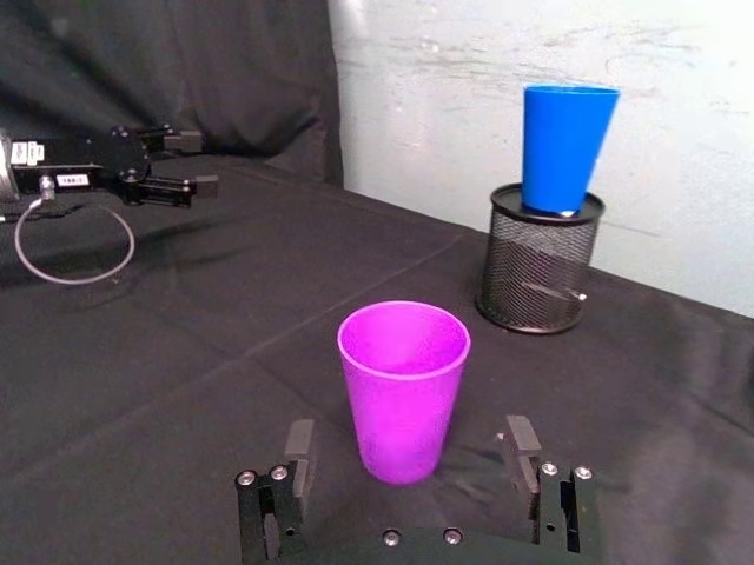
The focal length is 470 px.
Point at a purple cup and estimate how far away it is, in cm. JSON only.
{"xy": [404, 383], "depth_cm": 19.6}
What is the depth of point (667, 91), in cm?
58.8
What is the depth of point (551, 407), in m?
0.294
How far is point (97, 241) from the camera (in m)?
0.514
